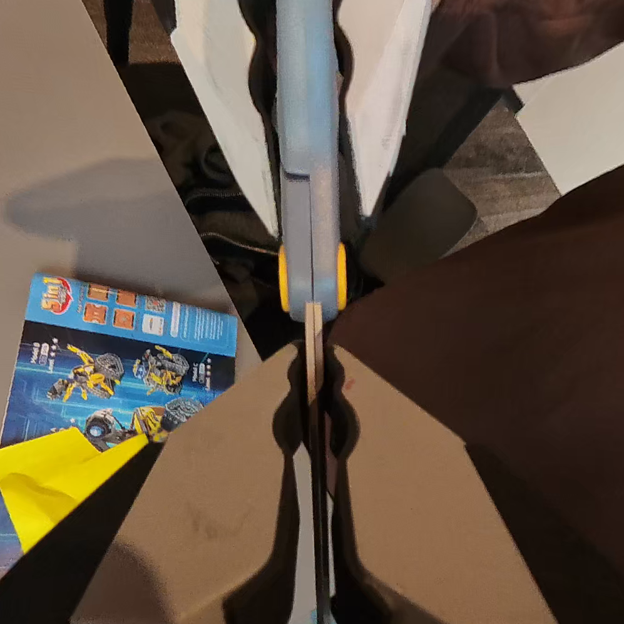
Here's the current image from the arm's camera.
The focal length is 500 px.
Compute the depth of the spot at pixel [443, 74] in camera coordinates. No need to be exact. 76 centimetres
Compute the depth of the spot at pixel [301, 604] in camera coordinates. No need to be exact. 28 centimetres
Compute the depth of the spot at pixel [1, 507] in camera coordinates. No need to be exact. 24 centimetres
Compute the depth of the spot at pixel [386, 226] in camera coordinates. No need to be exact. 60 centimetres
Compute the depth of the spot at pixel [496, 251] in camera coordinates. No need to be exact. 31 centimetres
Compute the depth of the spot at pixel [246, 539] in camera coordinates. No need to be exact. 7 centimetres
